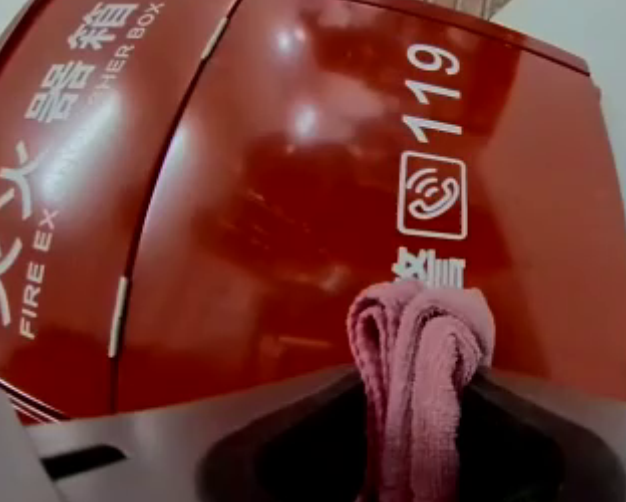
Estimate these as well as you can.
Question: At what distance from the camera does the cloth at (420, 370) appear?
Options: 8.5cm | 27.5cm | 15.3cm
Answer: 8.5cm

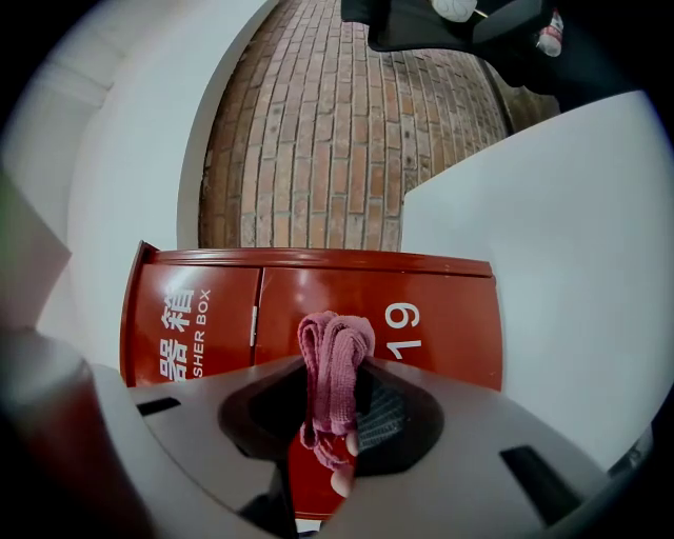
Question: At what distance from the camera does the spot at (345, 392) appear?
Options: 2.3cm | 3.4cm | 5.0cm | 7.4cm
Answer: 7.4cm

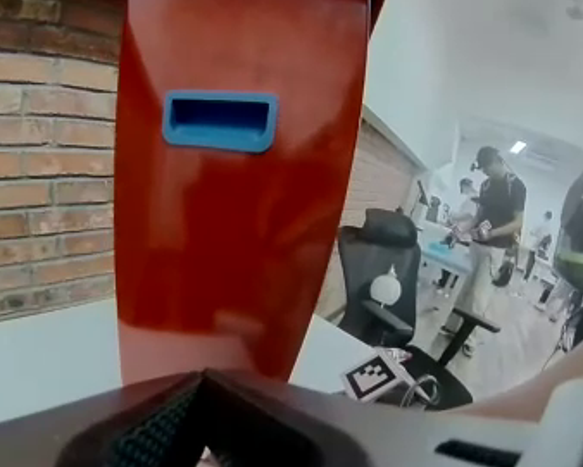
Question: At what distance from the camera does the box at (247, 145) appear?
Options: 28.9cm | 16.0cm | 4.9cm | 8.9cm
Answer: 16.0cm

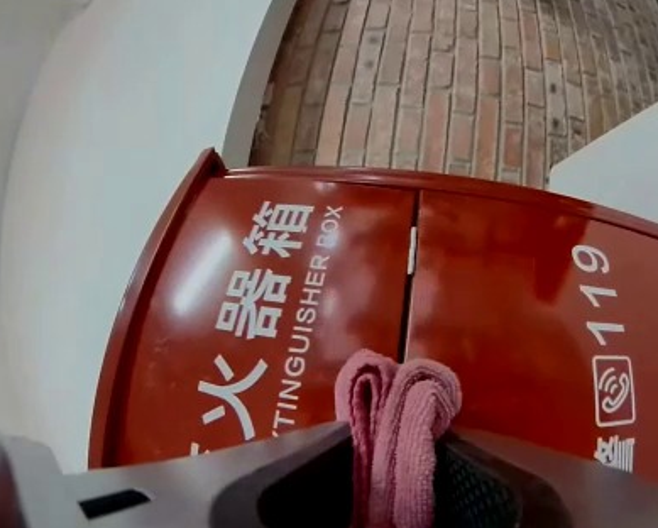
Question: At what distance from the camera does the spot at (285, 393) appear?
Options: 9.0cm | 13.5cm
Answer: 13.5cm

